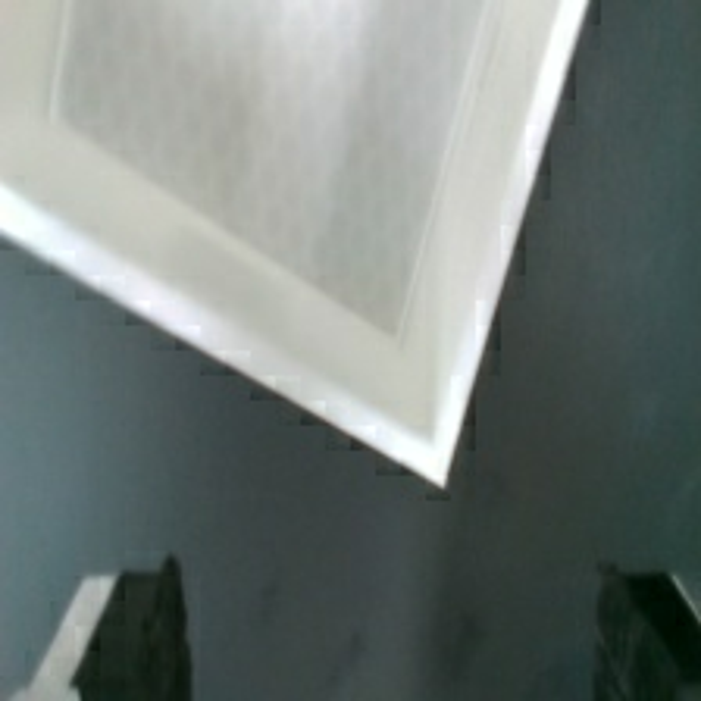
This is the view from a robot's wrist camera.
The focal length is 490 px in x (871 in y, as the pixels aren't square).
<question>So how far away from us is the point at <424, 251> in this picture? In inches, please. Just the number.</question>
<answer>5.6</answer>
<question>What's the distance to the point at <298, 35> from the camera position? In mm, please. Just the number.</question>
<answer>128</answer>
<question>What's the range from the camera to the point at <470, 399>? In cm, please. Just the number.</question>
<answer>15.5</answer>
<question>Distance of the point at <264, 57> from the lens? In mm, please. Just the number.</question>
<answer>128</answer>
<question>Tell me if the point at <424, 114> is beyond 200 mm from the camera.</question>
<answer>No.</answer>
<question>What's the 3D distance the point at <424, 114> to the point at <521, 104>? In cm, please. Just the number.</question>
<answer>3.9</answer>
